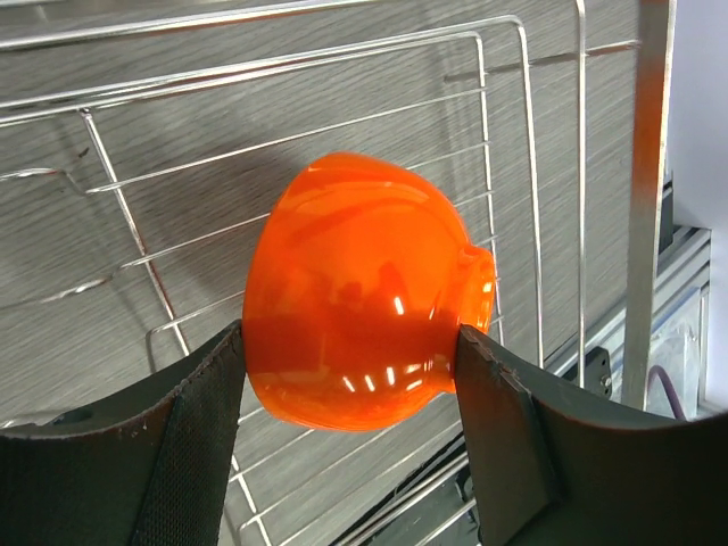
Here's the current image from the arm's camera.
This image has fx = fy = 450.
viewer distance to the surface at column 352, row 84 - 0.23 m
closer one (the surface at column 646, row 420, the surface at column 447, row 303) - the surface at column 646, row 420
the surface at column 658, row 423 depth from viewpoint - 0.06 m
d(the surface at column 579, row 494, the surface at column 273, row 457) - 0.23 m
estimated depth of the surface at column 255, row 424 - 0.25 m
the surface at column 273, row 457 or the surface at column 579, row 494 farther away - the surface at column 273, row 457
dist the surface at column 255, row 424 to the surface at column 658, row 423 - 0.23 m
